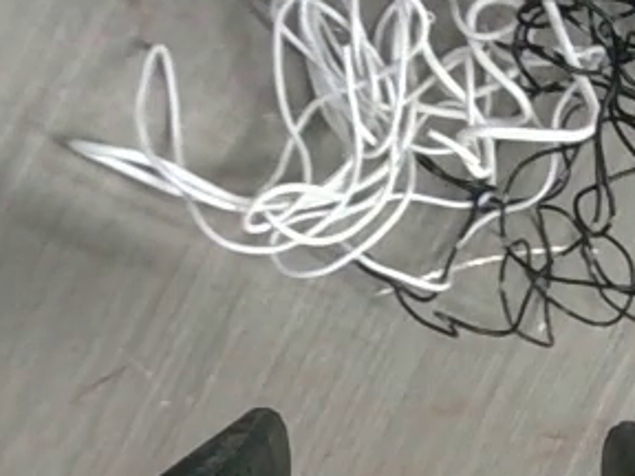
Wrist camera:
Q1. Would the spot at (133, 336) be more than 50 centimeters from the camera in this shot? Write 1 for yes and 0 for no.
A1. 0

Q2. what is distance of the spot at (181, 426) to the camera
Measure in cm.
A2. Approx. 25.8 centimeters

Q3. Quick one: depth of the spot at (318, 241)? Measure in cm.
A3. Approx. 25.9 centimeters

